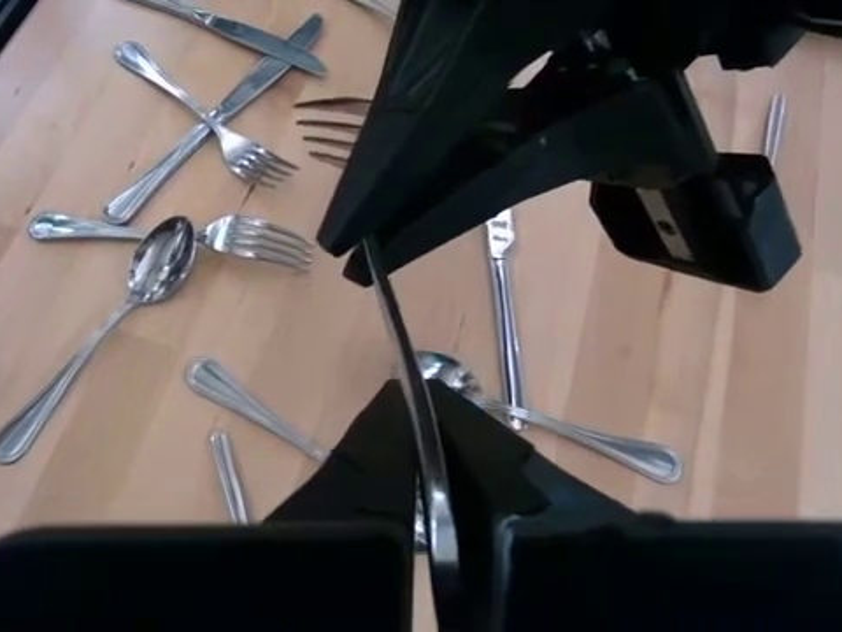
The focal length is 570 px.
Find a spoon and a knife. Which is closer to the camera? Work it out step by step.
Spoon: at (164, 253), depth ~ 35.8 cm
Knife: at (242, 34), depth ~ 44.4 cm
Depths: 35.8 < 44.4
Answer: spoon
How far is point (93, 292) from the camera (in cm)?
36.8
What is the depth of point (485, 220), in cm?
13.5
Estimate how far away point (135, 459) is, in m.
0.332
